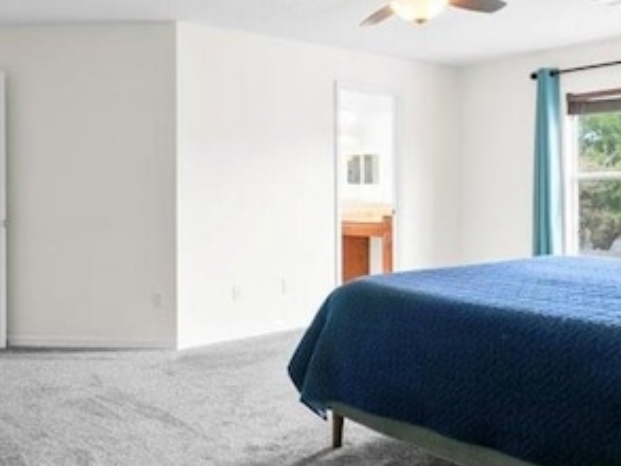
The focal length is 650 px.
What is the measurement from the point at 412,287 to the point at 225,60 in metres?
2.90

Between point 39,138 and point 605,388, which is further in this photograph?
point 39,138

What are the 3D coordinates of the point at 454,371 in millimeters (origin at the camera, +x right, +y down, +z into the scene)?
(489, 464, 2235)

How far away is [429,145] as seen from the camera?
6.22 m

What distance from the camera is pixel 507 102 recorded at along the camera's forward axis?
5970 mm

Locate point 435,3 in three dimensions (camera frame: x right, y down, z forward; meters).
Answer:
(0.60, -1.10, 3.05)

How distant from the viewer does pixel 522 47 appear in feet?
18.0

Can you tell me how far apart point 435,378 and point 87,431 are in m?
1.70

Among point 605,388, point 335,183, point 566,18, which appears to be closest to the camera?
point 605,388

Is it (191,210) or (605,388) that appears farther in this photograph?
(191,210)

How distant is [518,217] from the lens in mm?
5949

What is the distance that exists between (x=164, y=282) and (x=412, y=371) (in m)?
2.69

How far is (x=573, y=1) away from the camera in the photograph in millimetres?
4101

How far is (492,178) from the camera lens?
6.16 m

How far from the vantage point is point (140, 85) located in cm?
467

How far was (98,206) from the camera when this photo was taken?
4.74 metres

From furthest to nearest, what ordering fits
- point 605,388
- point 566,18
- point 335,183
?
point 335,183, point 566,18, point 605,388

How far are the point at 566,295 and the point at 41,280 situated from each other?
12.3 ft

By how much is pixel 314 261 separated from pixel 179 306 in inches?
49.9

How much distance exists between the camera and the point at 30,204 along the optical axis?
4.78m

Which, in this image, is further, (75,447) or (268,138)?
(268,138)

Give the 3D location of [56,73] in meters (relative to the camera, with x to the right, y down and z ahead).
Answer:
(-1.85, -1.17, 4.74)

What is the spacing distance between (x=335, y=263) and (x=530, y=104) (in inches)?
89.1
